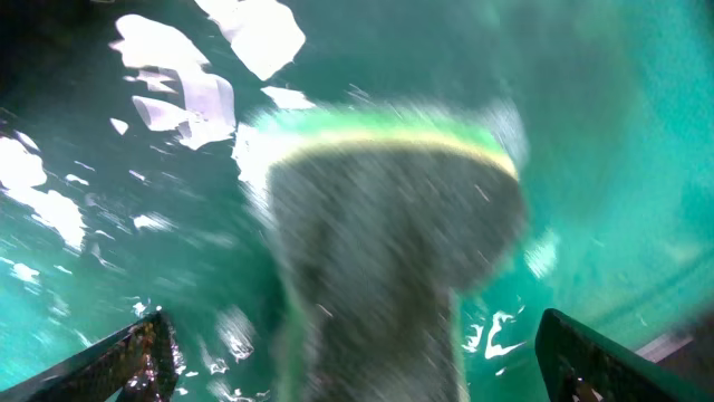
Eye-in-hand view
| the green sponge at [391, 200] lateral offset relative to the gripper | right by 0.9 cm |
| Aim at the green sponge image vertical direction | up |
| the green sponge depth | 9.3 cm |
